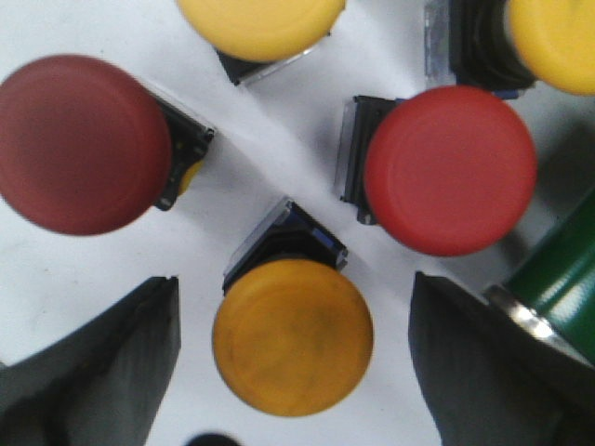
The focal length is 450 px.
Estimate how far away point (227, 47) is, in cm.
9.6
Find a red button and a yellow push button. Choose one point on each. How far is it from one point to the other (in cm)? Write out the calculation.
Red button: at (451, 174), depth ≈ 10.1 cm
Yellow push button: at (552, 32), depth ≈ 9.9 cm
Offset across the image ≈ 3.7 cm
Depth offset = 10.1 - 9.9 = 0.2 cm
Distance = √(offset across the image² + depth offset²) = √(3.7² + 0.2²) = 3.7 cm
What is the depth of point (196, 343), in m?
0.185
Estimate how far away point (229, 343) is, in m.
0.106
